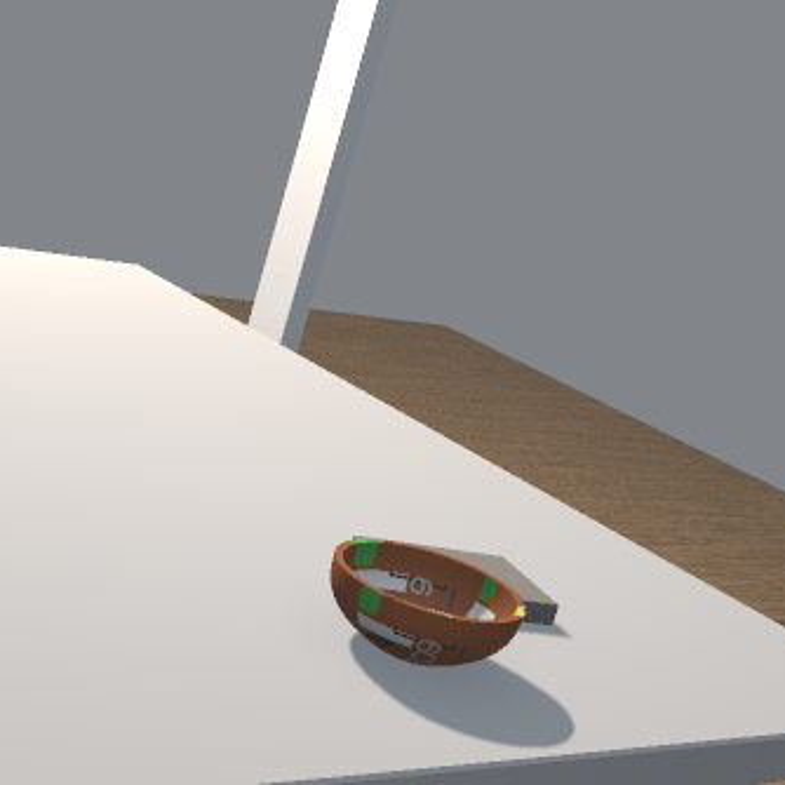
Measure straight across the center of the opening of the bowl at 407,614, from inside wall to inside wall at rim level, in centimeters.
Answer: 9.3 cm
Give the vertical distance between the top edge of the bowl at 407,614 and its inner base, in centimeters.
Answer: 3.3 cm
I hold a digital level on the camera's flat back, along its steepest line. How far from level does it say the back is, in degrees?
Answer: 78°
